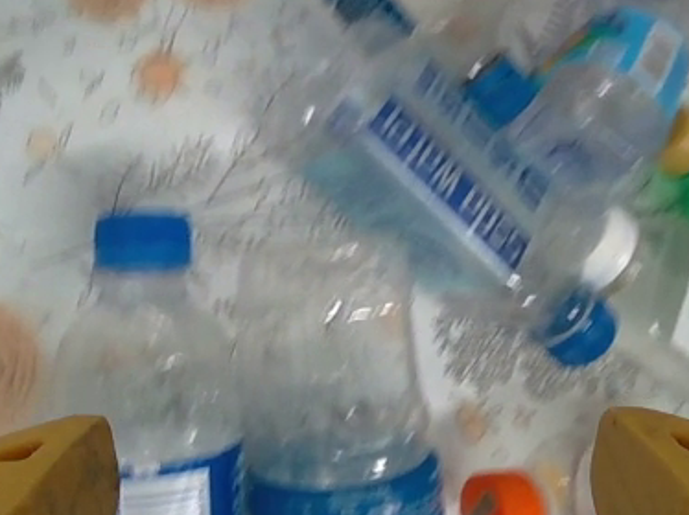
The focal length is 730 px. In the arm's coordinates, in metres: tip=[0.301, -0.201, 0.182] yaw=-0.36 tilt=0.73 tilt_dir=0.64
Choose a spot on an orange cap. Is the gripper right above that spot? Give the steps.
Orange cap: at (505, 510)
Spot straight below the gripper: (162, 363)
Error right in the picture: about 0.123 m
Error up in the picture: about -0.060 m
Picture right, in the arm's axes = (cos(yaw), sin(yaw)) = (cos(-0.36), sin(-0.36)) = (0.936, -0.352)
Picture up, in the arm's axes = (-sin(yaw), cos(yaw)) = (0.352, 0.936)
Move = error right * picture right + error up * picture up = 0.123 * (0.936, -0.352) + (-0.060) * (0.352, 0.936) = (0.094, -0.099) m
New position = tip + move = (0.301, -0.201) + (0.094, -0.099) = (0.395, -0.300) m
Distance to move = sqrt(0.094^2 + (-0.099)^2) = 0.137 m
Lined up (within 0.02 m)? 0.137 >= 0.02, so no
